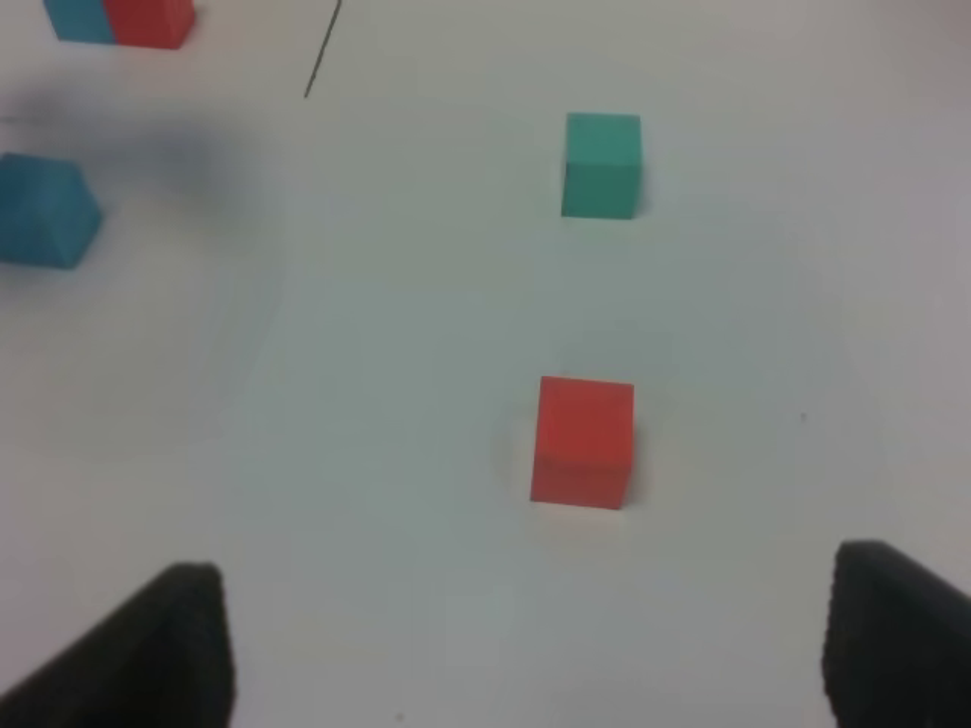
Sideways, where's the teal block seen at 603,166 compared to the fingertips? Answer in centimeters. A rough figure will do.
Looks like 7 cm right.

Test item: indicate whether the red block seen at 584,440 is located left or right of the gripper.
Right, as far as I can tell.

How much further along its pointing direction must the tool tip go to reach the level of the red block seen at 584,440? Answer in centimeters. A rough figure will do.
About 24 cm, forward only.

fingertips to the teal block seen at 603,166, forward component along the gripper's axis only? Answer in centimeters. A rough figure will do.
39 cm more.

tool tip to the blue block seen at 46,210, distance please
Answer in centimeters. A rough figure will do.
The gap is 42 cm.

